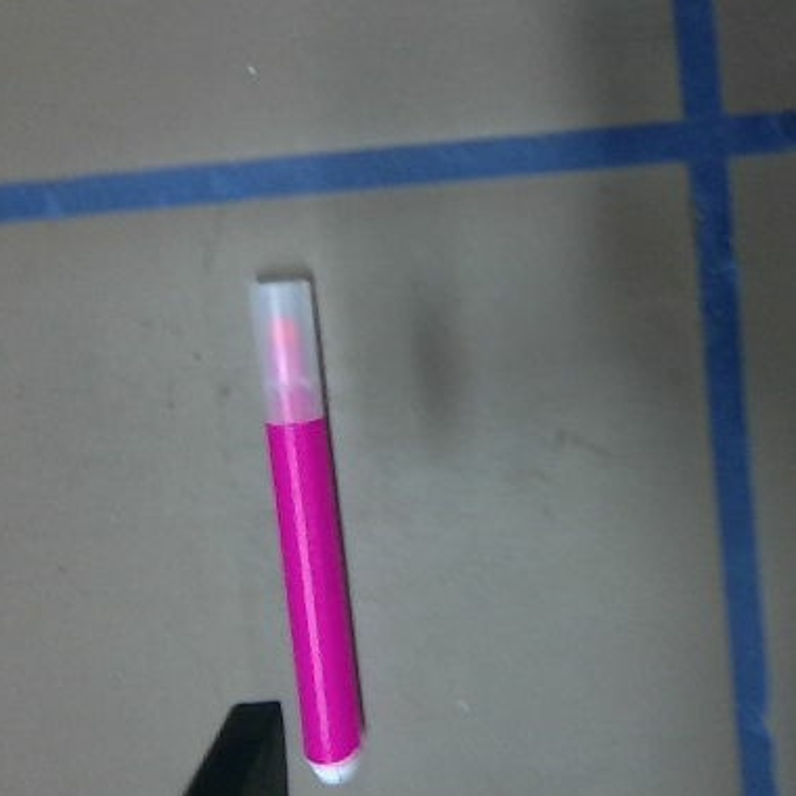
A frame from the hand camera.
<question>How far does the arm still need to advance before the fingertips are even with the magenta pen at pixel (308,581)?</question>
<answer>9.1 cm</answer>
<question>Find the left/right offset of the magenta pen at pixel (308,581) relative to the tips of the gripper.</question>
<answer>left: 6.2 cm</answer>
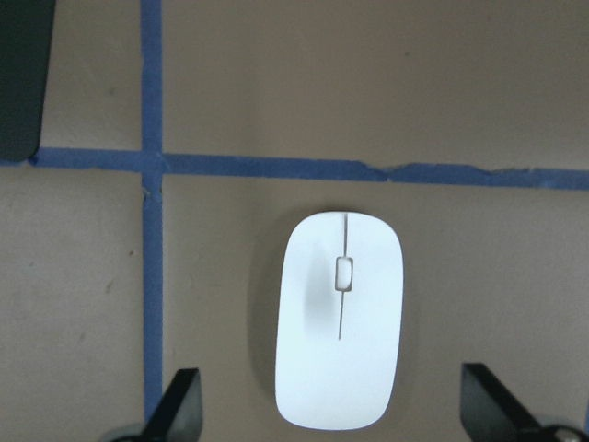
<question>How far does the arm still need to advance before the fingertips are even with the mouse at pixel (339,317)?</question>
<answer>3.8 cm</answer>
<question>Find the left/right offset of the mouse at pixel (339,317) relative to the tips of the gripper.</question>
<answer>right: 0.7 cm</answer>
